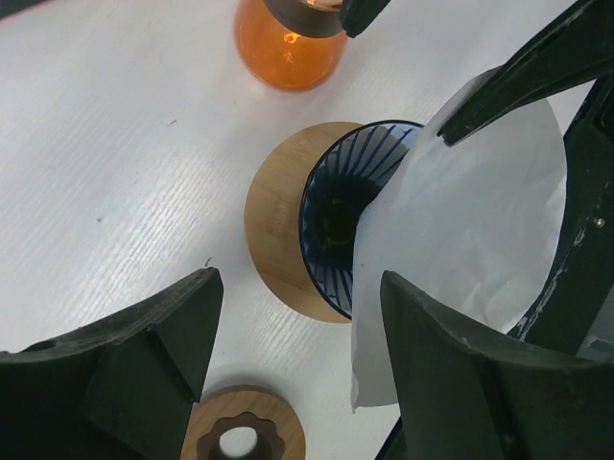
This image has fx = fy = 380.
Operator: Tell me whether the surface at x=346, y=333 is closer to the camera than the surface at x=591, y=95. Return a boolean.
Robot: true
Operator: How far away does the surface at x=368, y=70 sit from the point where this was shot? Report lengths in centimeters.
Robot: 32.7
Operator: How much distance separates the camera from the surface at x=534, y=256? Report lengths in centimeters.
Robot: 13.7
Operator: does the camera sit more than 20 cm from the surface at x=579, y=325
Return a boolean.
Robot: true
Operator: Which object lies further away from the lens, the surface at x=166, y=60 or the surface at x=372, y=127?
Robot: surface at x=166, y=60
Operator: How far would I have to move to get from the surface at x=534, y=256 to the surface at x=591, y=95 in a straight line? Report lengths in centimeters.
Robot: 36.7
